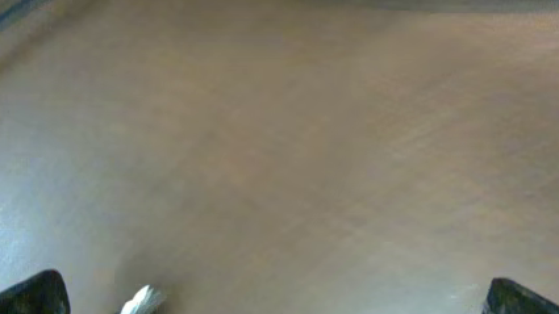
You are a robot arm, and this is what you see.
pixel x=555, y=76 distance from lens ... 0.176 m
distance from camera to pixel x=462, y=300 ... 0.186 m
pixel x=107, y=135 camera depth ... 0.199 m
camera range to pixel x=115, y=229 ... 0.202 m
